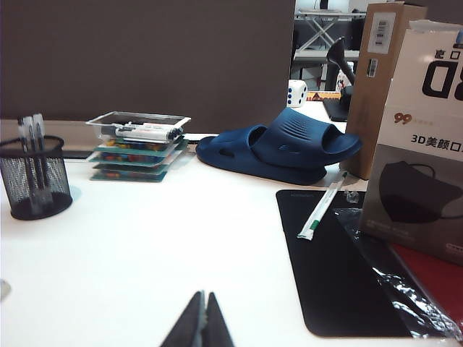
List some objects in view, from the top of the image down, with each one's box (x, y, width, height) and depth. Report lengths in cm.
1. brown cardboard box: [341, 1, 86, 178]; 52.1 cm
2. face mask box: [360, 20, 103, 245]; 37.9 cm
3. white dice: [286, 80, 21, 28]; 114.2 cm
4. blue slipper: [196, 108, 165, 77]; 56.3 cm
5. clear plastic tray: [86, 111, 105, 32]; 65.1 cm
6. black mesh pen holder: [0, 136, 72, 84]; 45.5 cm
7. pen: [297, 171, 50, 69]; 43.7 cm
8. black mouse pad: [276, 190, 134, 147]; 34.2 cm
9. clear plastic wrapper: [344, 190, 16, 13]; 53.0 cm
10. clear plastic wrapper: [334, 208, 129, 134]; 31.4 cm

